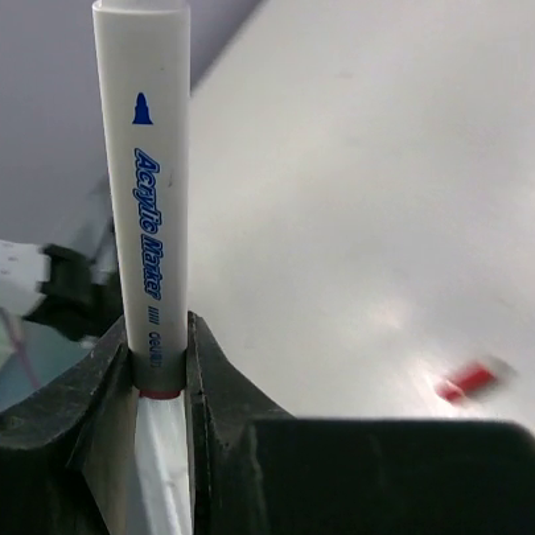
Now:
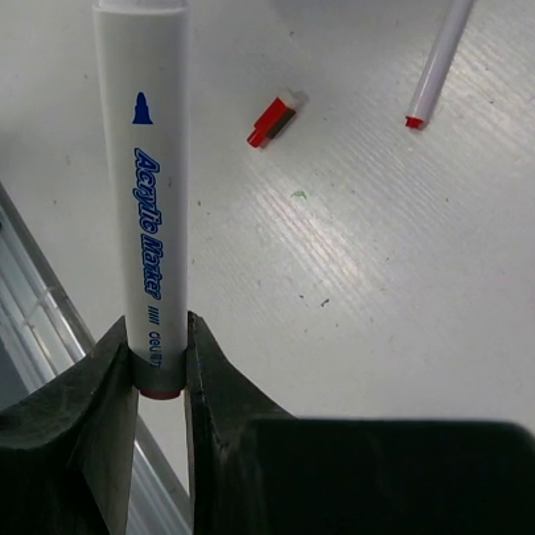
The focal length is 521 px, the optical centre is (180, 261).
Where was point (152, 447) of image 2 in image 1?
out of view
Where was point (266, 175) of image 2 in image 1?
hidden
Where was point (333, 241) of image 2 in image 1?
out of view
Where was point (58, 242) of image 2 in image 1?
hidden
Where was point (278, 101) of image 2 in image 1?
[481, 369]
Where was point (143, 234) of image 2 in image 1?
moved
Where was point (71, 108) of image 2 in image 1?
[264, 301]
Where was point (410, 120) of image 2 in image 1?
out of view
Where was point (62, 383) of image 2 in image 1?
on the gripper
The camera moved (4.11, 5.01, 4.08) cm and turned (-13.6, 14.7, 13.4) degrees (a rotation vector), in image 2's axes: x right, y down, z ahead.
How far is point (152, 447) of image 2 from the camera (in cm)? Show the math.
Match in image 1: out of view, so can't triangulate
Depth by eye ~ 40.7 cm
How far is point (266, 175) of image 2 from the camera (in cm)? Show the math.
Match in image 1: hidden, so can't triangulate
Depth by eye ~ 34.1 cm
